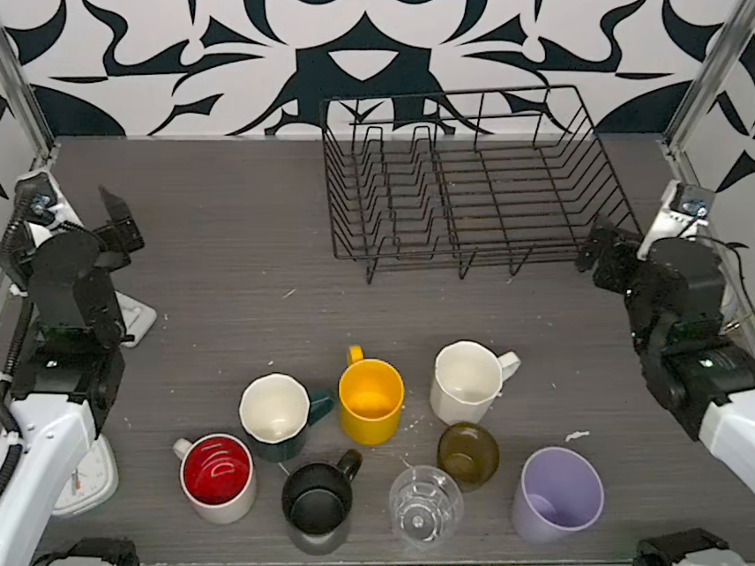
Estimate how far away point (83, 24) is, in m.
1.091
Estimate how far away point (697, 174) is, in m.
1.241
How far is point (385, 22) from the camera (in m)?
1.100
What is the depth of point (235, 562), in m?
0.791
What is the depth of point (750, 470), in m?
0.530
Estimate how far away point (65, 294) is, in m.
0.567
